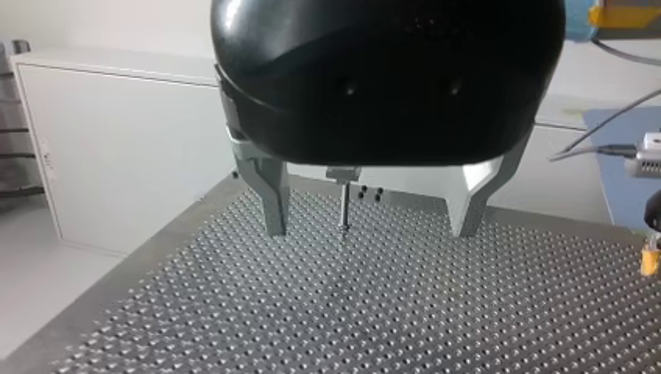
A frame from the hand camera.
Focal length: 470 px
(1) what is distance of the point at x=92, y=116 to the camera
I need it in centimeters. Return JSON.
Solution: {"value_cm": 150.4}
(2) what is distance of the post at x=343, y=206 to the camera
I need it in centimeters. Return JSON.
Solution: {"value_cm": 71.5}
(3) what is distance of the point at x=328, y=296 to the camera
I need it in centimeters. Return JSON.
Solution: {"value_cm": 58.1}
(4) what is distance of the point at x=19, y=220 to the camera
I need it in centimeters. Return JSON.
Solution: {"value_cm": 198.6}
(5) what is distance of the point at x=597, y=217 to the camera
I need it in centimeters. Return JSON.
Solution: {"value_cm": 120.1}
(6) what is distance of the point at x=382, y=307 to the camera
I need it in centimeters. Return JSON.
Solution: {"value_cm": 56.9}
